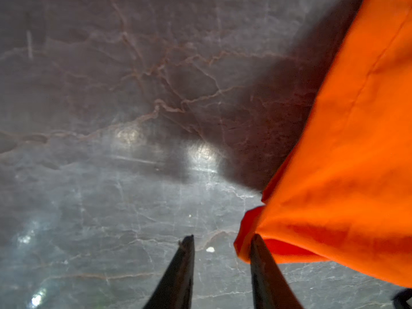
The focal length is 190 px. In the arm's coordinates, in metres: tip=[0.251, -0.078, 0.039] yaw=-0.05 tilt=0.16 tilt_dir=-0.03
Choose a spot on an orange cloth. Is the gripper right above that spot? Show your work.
Orange cloth: at (381, 143)
Going straight down, the gripper lands at: (212, 196)
Gap right in the image ≈ 0.095 m
Gap up in the image ≈ 0.035 m
Image right, in the arm's axes = (cos(yaw), sin(yaw)) = (cos(-0.05), sin(-0.05)) = (0.999, -0.050)
Image up, in the arm's axes = (-sin(yaw), cos(yaw)) = (0.050, 0.999)
Move = gap right · image right + gap up · image up = 0.095 · (0.999, -0.050) + 0.035 · (0.050, 0.999) = (0.097, 0.030) m
New position = tip + move = (0.251, -0.078) + (0.097, 0.030) = (0.348, -0.048) m
Distance to move = √(0.097² + 0.030²) = 0.102 m
Lined up (within 0.02 m)? 0.102 ≥ 0.02, so no
